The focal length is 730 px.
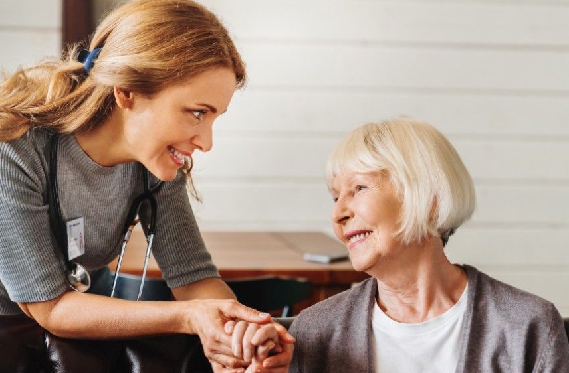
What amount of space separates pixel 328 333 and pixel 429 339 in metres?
0.20

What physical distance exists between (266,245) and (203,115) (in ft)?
5.21

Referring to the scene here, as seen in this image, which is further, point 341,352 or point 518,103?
point 518,103

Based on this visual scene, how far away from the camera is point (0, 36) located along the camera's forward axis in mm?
3432

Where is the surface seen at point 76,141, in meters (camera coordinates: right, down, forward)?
(-0.43, -0.09, 1.51)

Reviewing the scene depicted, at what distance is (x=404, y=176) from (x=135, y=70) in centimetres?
58

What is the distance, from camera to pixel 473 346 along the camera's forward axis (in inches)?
56.4

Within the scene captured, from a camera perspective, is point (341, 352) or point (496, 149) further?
point (496, 149)

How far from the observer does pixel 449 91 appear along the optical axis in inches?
149

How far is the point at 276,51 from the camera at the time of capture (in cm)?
368

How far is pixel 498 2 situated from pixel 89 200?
288 cm

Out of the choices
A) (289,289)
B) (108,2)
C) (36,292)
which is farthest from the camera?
(108,2)

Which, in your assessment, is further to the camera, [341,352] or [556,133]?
[556,133]

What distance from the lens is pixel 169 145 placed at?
149 centimetres

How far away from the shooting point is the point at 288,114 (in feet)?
12.2

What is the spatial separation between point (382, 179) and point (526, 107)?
101 inches

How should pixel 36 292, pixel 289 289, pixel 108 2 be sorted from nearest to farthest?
pixel 36 292
pixel 289 289
pixel 108 2

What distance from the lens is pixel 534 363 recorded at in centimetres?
141

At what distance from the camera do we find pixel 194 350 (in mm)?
1476

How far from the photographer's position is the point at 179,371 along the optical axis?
1.47m

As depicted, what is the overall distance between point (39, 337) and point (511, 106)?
300cm

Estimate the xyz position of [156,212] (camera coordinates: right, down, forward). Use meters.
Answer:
(-0.29, 0.06, 1.66)

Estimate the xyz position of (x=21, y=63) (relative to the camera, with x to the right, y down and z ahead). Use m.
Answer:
(-1.25, -0.59, 3.47)
